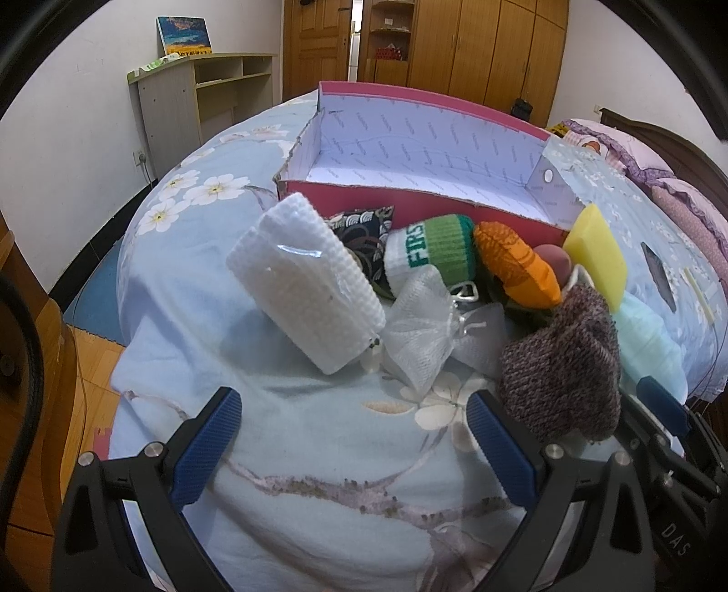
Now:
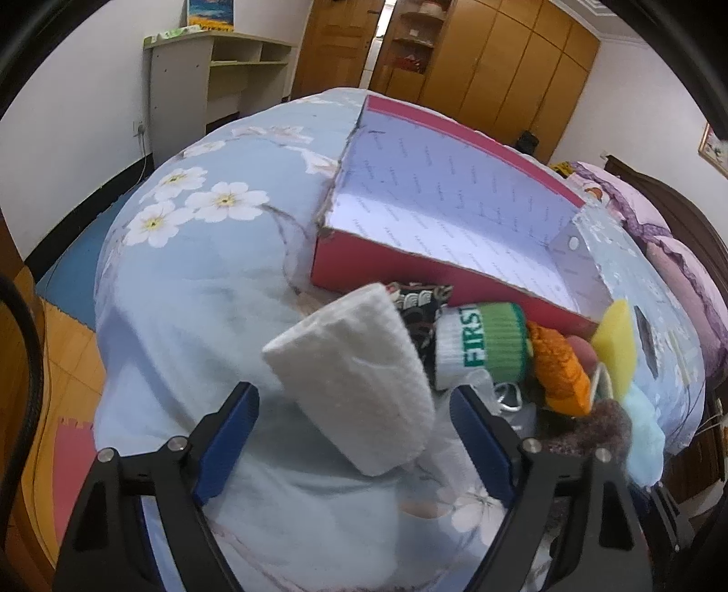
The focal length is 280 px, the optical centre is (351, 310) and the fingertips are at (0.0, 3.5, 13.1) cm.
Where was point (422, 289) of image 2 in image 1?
[365, 211]
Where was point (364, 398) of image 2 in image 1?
[298, 282]
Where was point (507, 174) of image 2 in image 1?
[464, 123]
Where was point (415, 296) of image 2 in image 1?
[357, 216]
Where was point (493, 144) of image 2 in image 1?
[447, 99]
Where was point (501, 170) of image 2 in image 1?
[457, 121]
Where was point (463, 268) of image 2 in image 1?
[405, 190]
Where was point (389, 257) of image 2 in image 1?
[336, 194]
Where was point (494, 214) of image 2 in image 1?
[463, 164]
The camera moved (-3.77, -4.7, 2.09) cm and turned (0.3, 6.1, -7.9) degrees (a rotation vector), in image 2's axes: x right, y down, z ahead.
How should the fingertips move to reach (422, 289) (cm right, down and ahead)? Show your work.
Same point in image 1: (365, 211)
Lens distortion: small
Corrected for the turn = (365, 211) rotated by (-0.3, -6.1, 7.9) degrees = (349, 214)
Shift in y = 214 - 289 = -75 px
Pixels from centre = 214 - 310 = -96 px
Depth = (focal length * move down - pixels from centre * move ahead) / shift = (280 * (-4.7) - (-96) * 2.09) / (-75) = (-1316 - (-200.64)) / (-75) = -1115.36 / (-75) = 14.9 cm
Right of the camera = (x - centre x) * depth / focal length = (422 - 351) * 14.9 / 280 = 3.8 cm
Down from the camera = (y - centre y) * depth / focal length = (289 - 310) * 14.9 / 280 = -1.1 cm
From the fingertips = (right, down, depth) - fingertips = (3.8, -1.1, 14.9) - (0.0, 3.5, 13.1) = (3.8, -4.6, 1.8) cm
Between the fingers? no
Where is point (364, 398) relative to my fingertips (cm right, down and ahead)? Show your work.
Same point in image 1: (298, 282)
Lens distortion: small
Corrected for the turn = (298, 282) rotated by (-0.3, -6.1, 7.9) degrees = (271, 273)
Shift in y = 273 - 398 = -125 px
Pixels from centre = 273 - 310 = -37 px
Depth = (focal length * move down - pixels from centre * move ahead) / shift = (280 * (-4.7) - (-37) * 2.09) / (-125) = (-1316 - (-77.33)) / (-125) = -1238.67 / (-125) = 9.9 cm
Right of the camera = (x - centre x) * depth / focal length = (364 - 351) * 9.9 / 280 = 0.5 cm
Down from the camera = (y - centre y) * depth / focal length = (398 - 310) * 9.9 / 280 = 3.1 cm
From the fingertips = (right, down, depth) - fingertips = (0.5, 3.1, 9.9) - (0.0, 3.5, 13.1) = (0.5, -0.4, -3.2) cm
Between the fingers? maybe
